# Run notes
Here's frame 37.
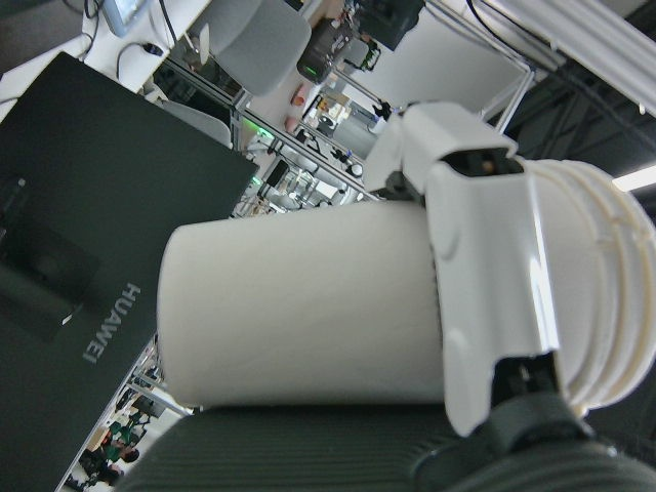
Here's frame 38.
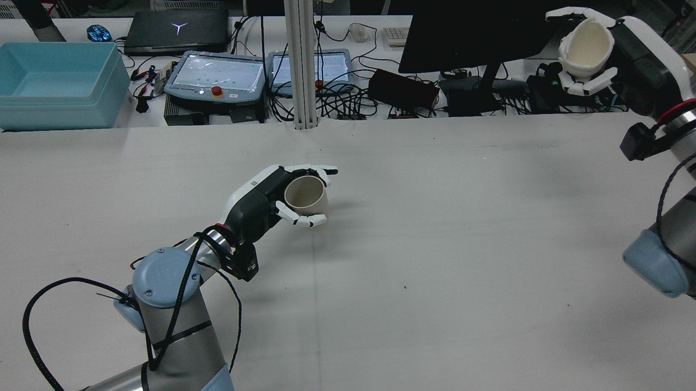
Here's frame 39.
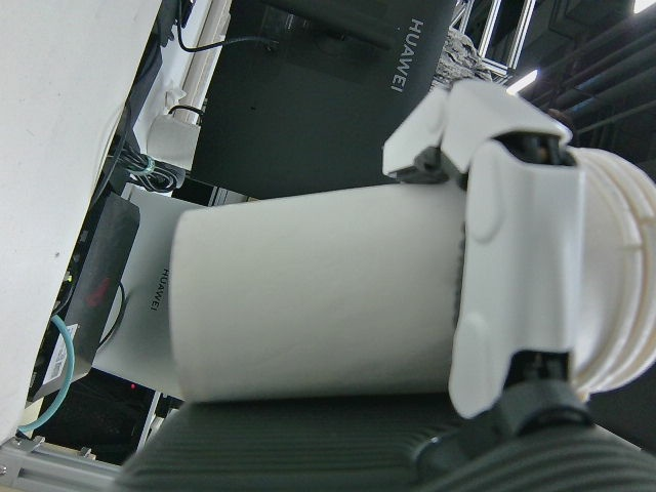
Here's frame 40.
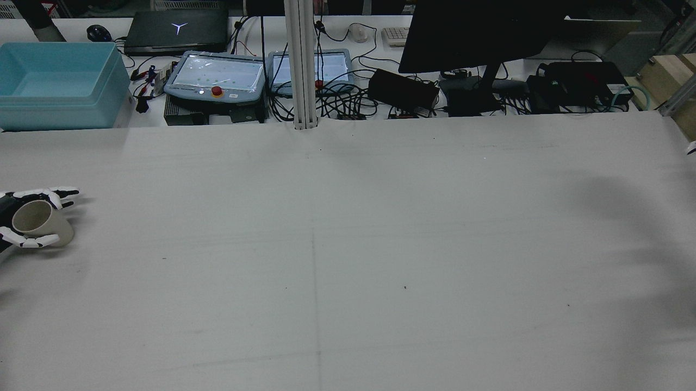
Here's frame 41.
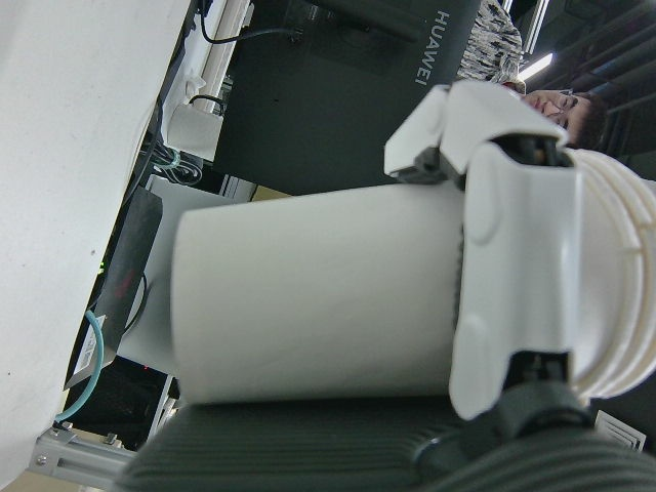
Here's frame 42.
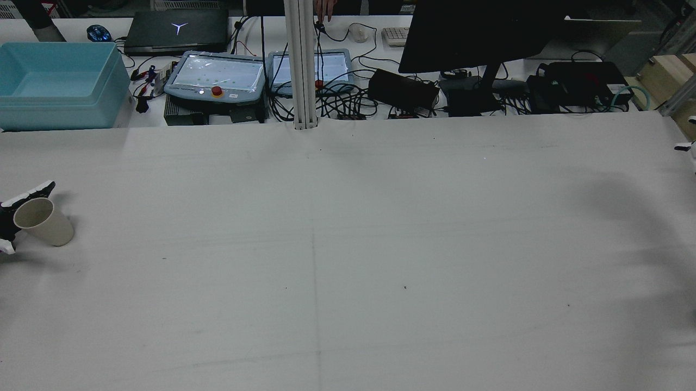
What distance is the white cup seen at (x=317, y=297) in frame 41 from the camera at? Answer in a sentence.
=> The camera is 11.1 centimeters from the white cup seen at (x=317, y=297) in frame 41.
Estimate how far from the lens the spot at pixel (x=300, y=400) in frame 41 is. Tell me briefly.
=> 11.9 centimeters, roughly.
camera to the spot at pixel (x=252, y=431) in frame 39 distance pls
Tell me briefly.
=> Depth: 11.0 centimeters.
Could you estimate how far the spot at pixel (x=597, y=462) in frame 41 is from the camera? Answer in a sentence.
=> The camera is 7.3 centimeters from the spot at pixel (x=597, y=462) in frame 41.
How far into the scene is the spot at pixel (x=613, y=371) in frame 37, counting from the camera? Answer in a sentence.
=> I'd say 11.1 centimeters.
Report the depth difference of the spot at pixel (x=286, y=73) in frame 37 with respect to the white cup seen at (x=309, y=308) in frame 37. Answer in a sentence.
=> The gap is 180.8 centimeters.
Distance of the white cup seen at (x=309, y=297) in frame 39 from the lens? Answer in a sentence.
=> It's about 11.1 centimeters away.
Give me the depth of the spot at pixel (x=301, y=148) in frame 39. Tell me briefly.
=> Close to 71.8 centimeters.
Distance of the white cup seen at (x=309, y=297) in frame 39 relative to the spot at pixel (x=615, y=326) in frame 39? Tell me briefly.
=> Roughly 7.1 centimeters.
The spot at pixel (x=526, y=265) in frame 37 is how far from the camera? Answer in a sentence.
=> I'd estimate 8.6 centimeters.
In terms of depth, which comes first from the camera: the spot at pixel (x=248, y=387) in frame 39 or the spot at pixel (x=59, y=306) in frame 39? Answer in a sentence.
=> That's the spot at pixel (x=248, y=387) in frame 39.
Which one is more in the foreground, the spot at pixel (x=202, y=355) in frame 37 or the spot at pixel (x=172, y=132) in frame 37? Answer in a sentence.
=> The closer one is the spot at pixel (x=202, y=355) in frame 37.
